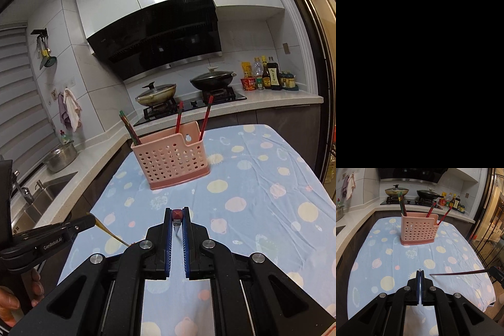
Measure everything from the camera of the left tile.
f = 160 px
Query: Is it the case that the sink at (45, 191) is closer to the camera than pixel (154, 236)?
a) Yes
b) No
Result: b
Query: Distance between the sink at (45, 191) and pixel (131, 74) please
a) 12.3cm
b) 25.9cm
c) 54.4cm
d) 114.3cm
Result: d
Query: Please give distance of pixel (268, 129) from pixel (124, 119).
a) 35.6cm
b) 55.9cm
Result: b
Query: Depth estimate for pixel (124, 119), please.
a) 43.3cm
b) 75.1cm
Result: a
